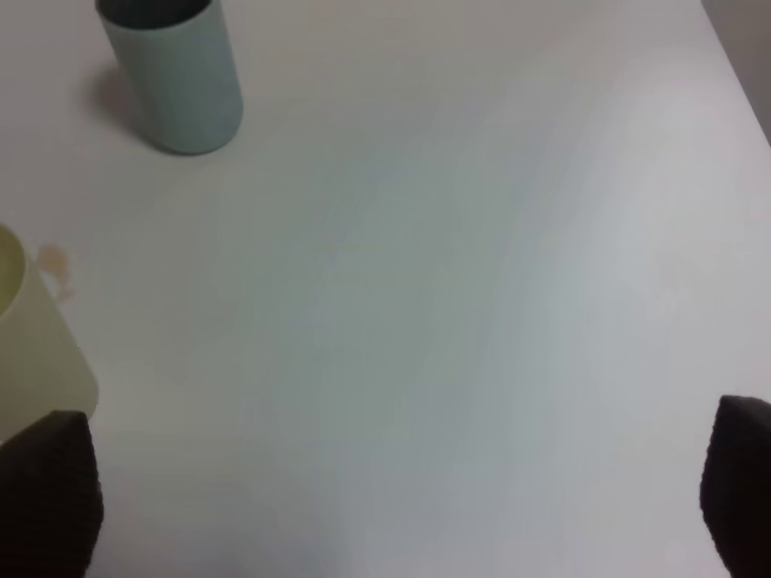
1. How far is the teal cup located at (170, 42) laterally from where the fingertips are?
A. 11.6cm left B. 11.6cm right
A
2. Along the direction of approach, how far does the teal cup located at (170, 42) lie ahead of the tips?
A. 31.3cm B. 15.5cm
A
3. up or down in the picture so the gripper points at the teal cup located at (170, 42)
A. down B. up
B
